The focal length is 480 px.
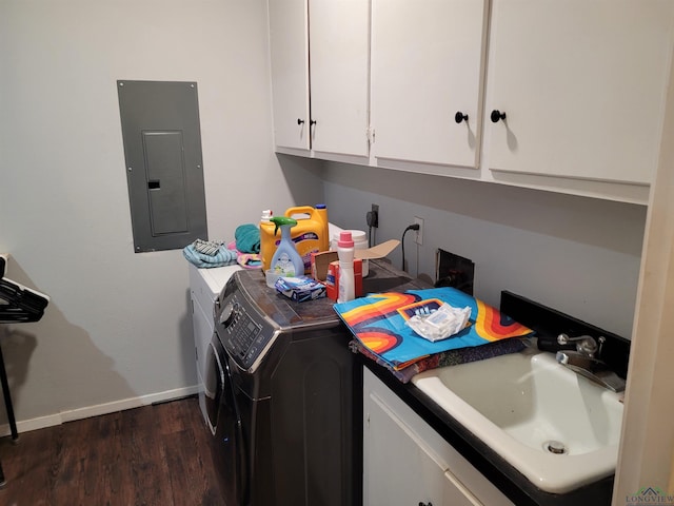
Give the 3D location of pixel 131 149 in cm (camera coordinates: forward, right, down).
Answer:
(246, -105, -53)

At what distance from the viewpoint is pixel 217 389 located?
1.71 metres

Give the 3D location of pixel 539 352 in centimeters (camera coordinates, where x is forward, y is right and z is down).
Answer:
(128, 54, 27)

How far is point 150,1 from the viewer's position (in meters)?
2.35

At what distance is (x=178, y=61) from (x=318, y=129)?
97cm

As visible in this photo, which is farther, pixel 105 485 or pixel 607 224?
pixel 105 485

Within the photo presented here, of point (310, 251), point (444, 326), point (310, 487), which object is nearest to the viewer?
point (444, 326)

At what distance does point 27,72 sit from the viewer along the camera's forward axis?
2219 mm

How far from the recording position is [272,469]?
4.73 feet

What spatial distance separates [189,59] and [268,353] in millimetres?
1794

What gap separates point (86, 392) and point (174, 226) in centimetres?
103

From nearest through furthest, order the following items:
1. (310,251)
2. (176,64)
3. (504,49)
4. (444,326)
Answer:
(504,49)
(444,326)
(310,251)
(176,64)

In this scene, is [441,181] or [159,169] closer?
[441,181]

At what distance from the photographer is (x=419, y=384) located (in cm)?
113

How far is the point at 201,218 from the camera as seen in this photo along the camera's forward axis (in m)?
2.68

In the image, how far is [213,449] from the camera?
1.87 metres

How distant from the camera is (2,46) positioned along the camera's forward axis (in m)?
2.16

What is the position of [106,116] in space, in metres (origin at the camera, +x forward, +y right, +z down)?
(2.39, -1.15, -0.68)

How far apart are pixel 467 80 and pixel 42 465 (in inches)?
98.1

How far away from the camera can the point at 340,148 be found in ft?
6.03

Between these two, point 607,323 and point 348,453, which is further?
point 348,453

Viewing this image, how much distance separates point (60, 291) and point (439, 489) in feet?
7.27

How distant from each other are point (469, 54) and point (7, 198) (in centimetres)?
223
